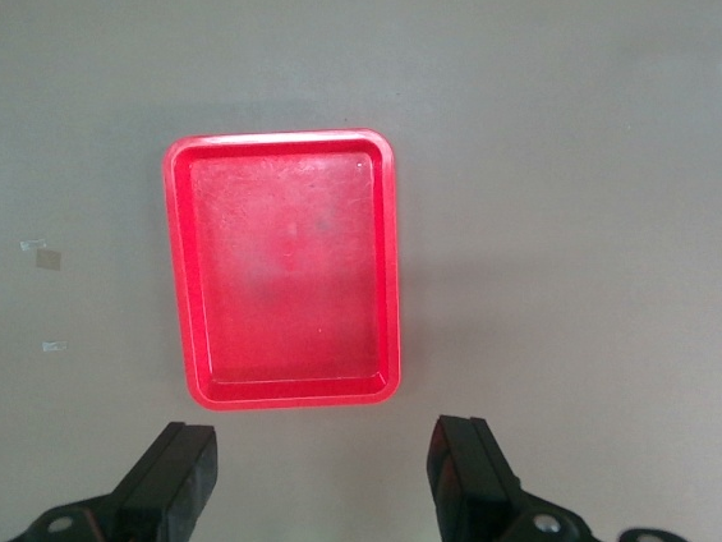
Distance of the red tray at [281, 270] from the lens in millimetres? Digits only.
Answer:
616
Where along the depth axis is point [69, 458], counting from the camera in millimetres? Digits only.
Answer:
658
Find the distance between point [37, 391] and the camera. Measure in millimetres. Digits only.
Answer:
639
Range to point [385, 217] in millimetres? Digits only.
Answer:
579
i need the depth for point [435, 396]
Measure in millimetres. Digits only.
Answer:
651
